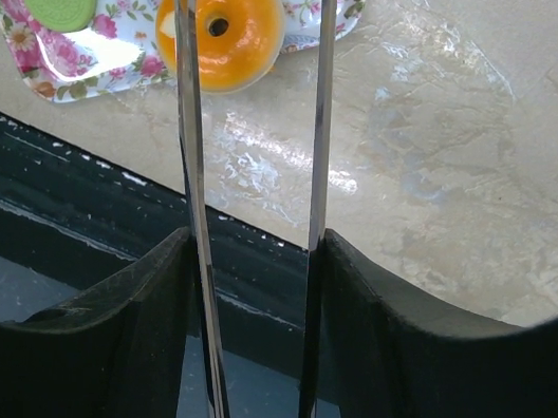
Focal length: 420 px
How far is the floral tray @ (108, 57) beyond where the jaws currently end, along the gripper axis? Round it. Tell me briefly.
Still 15 centimeters.
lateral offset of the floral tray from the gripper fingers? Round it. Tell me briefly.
10 centimeters to the left, more or less.
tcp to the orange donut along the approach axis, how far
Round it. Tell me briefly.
12 centimeters more.
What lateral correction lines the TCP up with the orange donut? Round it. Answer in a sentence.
I'd say 1 centimeter to the left.
